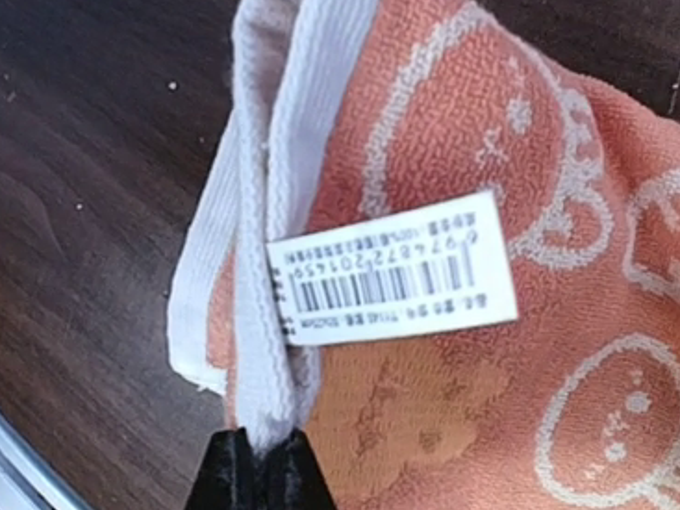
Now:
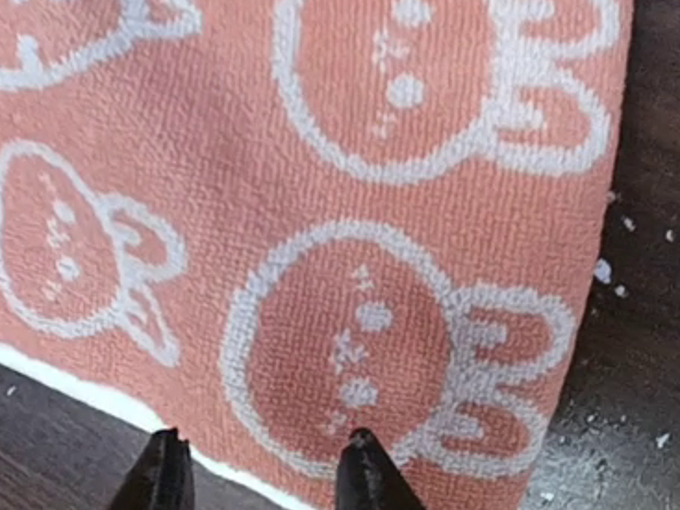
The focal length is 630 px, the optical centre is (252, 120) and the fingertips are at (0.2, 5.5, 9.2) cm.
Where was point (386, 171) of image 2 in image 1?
out of view
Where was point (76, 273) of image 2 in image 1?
[623, 455]
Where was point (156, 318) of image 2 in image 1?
out of view
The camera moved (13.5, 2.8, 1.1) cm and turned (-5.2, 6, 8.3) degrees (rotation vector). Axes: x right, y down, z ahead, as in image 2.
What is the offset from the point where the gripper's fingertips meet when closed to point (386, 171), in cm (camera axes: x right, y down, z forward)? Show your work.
Same point in image 1: out of view, so can't triangulate
Estimated depth ≈ 11.4 cm
Right of the camera = (x - centre x) · depth / focal length = (386 - 252) · 11.4 / 630 = 2.4 cm
Down from the camera = (y - centre y) · depth / focal length = (171 - 120) · 11.4 / 630 = 0.9 cm
Offset = (right, down, depth) - fingertips = (2.4, 0.9, 11.4) - (0.2, 5.5, 9.2) = (2.2, -4.6, 2.2) cm
Between the fingers? no
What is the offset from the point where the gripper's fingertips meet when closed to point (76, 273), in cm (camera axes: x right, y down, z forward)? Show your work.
Same point in image 1: (623, 455)
Lens distortion: too large to triangulate
Estimated depth ≈ 13.8 cm
Right of the camera ≈ -4.0 cm
Down from the camera ≈ 3.5 cm
Offset = (right, down, depth) - fingertips = (-4.0, 3.5, 13.8) - (0.2, 5.5, 9.2) = (-4.2, -2.0, 4.6) cm
Between the fingers? no
